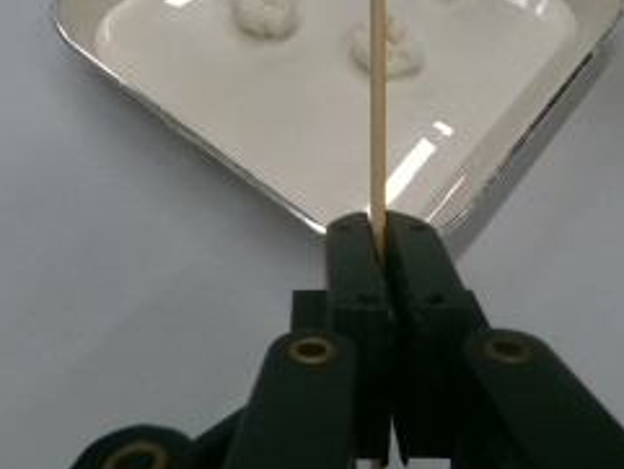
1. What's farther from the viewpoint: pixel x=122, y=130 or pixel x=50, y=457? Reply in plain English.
Looking at pixel x=122, y=130 and pixel x=50, y=457, the one further back is pixel x=122, y=130.
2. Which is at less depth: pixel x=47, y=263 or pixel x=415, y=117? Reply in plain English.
From the camera's viewpoint, the closer of pixel x=47, y=263 and pixel x=415, y=117 is pixel x=47, y=263.
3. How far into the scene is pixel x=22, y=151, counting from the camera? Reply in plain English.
In this image, the depth of pixel x=22, y=151 is roughly 17.3 cm.
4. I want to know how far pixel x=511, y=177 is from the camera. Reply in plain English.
Relative to the camera, pixel x=511, y=177 sits at a depth of 17.3 cm.
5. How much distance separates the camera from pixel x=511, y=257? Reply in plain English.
Pixel x=511, y=257 has a depth from the camera of 16.1 cm.
